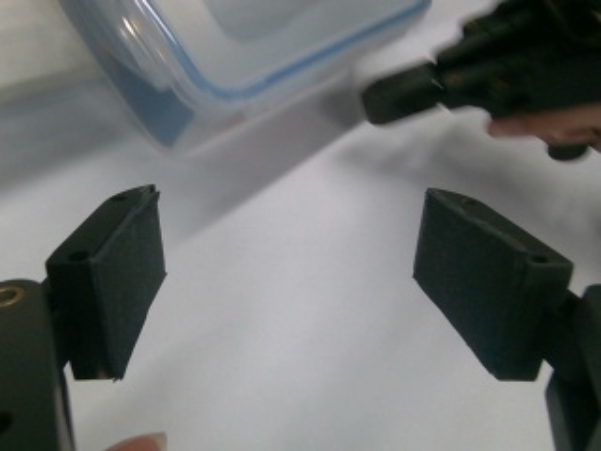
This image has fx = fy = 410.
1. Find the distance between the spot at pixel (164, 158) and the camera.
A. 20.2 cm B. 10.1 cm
A
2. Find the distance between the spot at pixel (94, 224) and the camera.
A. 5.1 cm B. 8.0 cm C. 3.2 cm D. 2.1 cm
B
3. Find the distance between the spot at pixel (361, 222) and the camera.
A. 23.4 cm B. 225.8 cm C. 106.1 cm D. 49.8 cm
A
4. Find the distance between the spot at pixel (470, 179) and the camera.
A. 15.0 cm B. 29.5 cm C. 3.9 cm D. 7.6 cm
B
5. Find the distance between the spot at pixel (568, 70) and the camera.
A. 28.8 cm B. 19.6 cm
B
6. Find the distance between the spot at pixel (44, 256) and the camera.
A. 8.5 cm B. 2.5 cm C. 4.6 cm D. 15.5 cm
D
